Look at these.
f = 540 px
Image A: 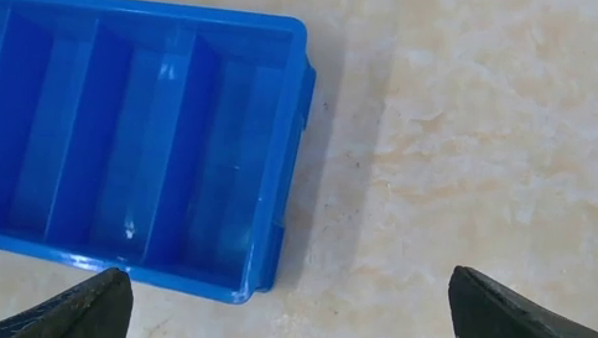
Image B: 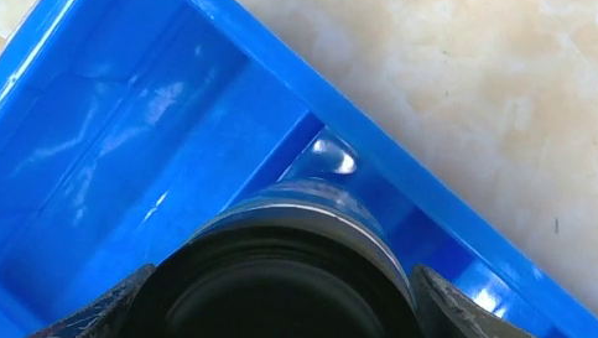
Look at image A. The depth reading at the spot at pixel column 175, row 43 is 0.450 m.
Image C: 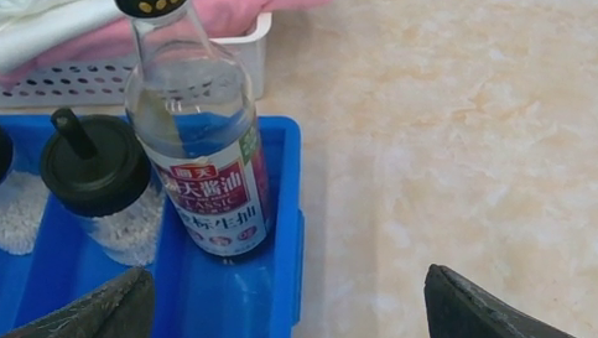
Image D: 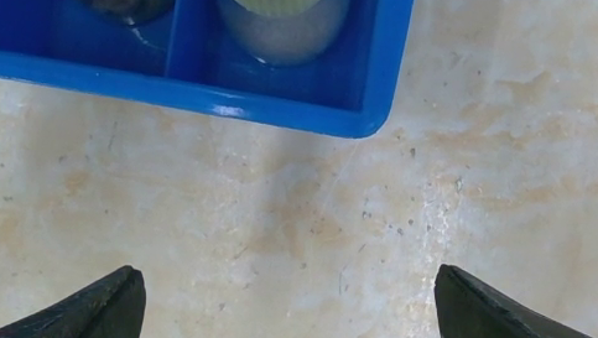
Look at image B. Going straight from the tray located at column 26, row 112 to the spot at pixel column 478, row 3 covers 0.198 m.
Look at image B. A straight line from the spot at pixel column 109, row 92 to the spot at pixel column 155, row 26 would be 0.038 m long.
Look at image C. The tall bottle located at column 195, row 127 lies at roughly 0.259 m from the camera.
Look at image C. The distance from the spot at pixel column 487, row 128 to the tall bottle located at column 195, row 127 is 0.290 m.
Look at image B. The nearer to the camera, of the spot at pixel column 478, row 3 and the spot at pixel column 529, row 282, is the spot at pixel column 529, row 282.
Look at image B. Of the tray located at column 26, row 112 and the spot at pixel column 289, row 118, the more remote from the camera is the spot at pixel column 289, row 118.
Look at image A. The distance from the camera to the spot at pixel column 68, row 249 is 0.379 m.
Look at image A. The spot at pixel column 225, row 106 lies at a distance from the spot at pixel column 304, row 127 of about 0.072 m.
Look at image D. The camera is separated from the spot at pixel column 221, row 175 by 0.289 m.
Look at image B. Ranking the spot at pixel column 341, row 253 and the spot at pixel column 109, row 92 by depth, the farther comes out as the spot at pixel column 109, row 92.
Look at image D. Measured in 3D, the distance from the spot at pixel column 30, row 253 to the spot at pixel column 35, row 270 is 0.009 m.
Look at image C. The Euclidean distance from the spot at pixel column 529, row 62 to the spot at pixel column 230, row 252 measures 0.325 m.
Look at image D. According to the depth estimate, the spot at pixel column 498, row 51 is 0.280 m from the camera.
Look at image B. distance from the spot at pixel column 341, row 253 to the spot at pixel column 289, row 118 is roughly 0.163 m
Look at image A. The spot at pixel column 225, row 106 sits 0.460 m from the camera.
